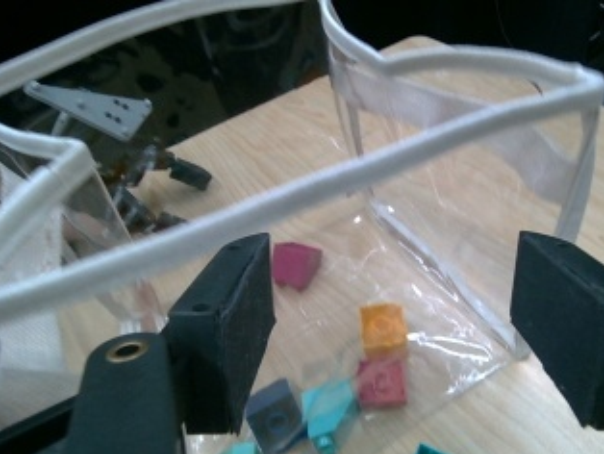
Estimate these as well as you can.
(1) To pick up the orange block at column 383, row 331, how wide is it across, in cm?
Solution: 3.1 centimetres
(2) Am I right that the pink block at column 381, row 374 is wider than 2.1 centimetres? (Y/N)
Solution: Y
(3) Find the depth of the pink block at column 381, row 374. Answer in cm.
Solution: 28.5 centimetres
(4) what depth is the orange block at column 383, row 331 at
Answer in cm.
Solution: 29.5 centimetres
